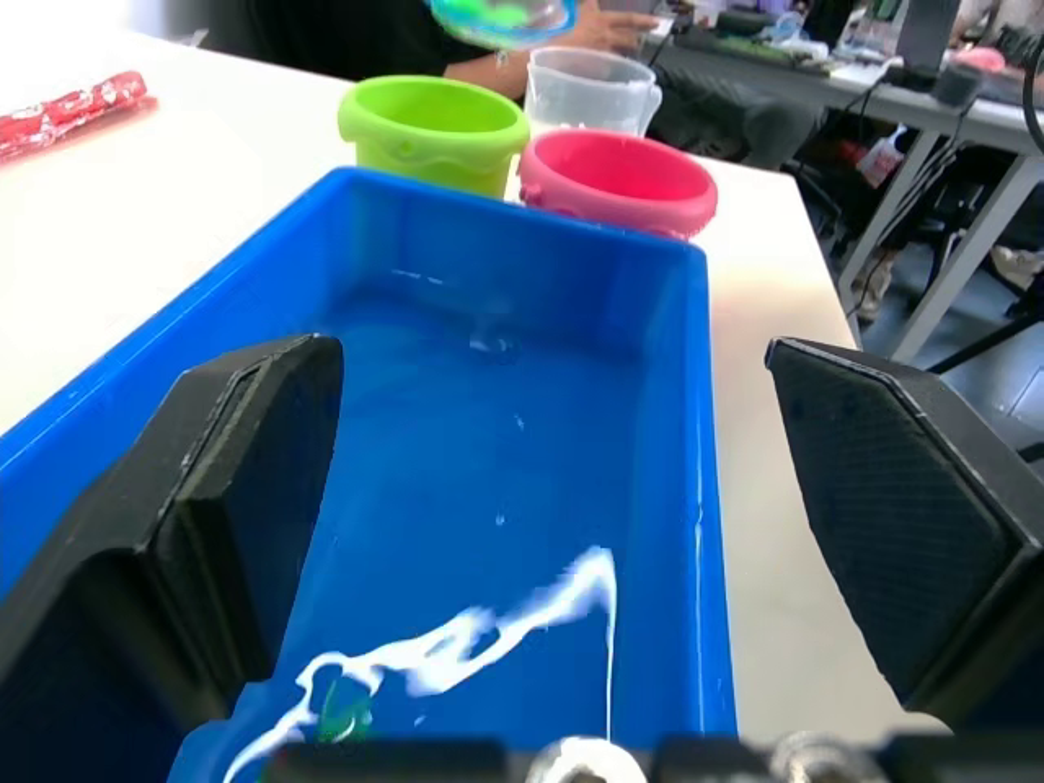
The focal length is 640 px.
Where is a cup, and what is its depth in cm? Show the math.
Position in the image: (454, 137)
Endpoints: (341, 107), (521, 151)
Apparent span = √((521 - 341)² + (151 - 107)²) = 185 px
Real span ≈ 10.3 cm
Depth = focal length · real span / apparent span = 640 · 10.3 / 185 = 35.6 cm
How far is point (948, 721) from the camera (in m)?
0.065
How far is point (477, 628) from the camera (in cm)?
21.0
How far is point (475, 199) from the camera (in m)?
0.322
